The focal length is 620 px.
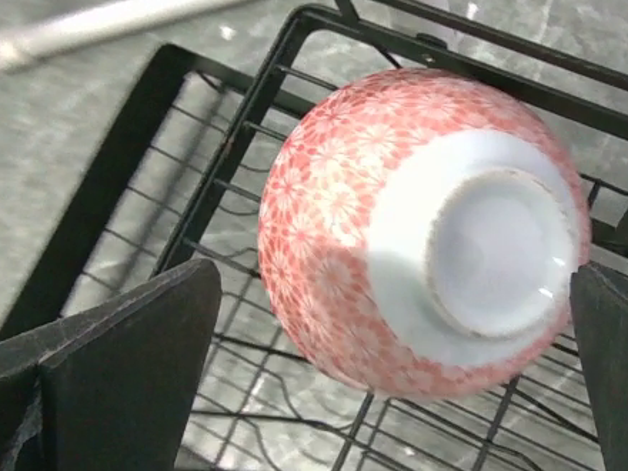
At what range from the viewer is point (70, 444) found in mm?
96

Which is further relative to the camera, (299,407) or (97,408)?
(299,407)

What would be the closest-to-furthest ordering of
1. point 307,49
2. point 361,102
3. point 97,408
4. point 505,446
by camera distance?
point 97,408 < point 361,102 < point 505,446 < point 307,49

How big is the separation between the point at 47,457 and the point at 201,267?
61 mm

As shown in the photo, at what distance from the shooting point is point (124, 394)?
4.39 inches

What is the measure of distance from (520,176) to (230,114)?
0.381 metres

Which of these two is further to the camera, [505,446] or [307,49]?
[307,49]

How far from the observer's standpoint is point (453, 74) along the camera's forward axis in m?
0.199

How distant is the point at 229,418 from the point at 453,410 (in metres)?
0.162

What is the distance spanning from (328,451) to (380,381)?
27.9 centimetres

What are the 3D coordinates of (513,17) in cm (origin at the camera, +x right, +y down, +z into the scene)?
(15.7, -17.2, 46.3)

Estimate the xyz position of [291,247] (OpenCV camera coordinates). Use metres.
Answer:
(-0.006, 0.003, 0.187)

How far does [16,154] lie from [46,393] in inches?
20.94

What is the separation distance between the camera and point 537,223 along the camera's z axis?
16.8cm

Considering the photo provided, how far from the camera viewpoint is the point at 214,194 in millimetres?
231

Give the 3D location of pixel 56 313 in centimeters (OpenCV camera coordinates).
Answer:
(-18.4, 5.5, 49.0)

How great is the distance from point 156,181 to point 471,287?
39.3cm

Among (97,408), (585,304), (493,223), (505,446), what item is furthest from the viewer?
(505,446)

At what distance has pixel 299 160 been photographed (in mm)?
193

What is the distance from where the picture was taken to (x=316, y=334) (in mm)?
190

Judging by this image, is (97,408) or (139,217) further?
(139,217)

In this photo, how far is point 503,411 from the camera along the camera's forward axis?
1.289 feet

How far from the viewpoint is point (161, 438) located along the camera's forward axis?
0.127 metres
